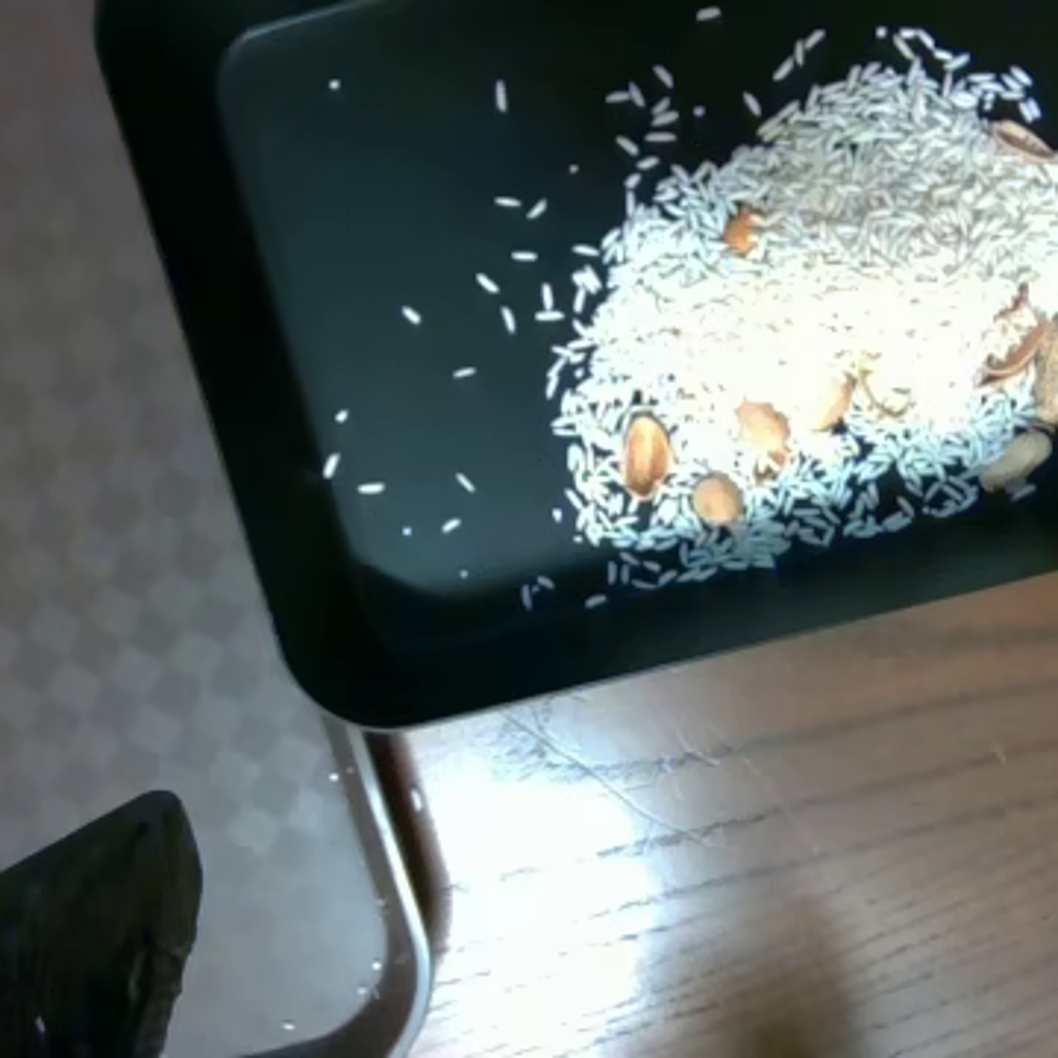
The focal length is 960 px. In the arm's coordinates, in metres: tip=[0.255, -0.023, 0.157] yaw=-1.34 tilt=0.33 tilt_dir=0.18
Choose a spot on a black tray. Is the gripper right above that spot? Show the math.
Black tray: pixel (318, 186)
Spot straight below the gripper: (612, 589)
Offset right in the image ≈ -0.076 m
Offset up in the image ≈ 0.105 m
Image right, in the arm's axes = (cos(yaw), sin(yaw)) = (cos(-1.34), sin(-1.34)) = (0.229, -0.973)
Image up, in the arm's axes = (-sin(yaw), cos(yaw)) = (0.973, 0.229)
Move = offset right · image right + offset up · image up = -0.076 · (0.229, -0.973) + 0.105 · (0.973, 0.229) = (0.085, 0.098) m
New position = tip + move = (0.255, -0.023) + (0.085, 0.098) = (0.340, 0.075) m
Length of the move = √(0.085² + 0.098²) = 0.130 m
Lined up (within 0.02 m)? 0.130 ≥ 0.02, so no
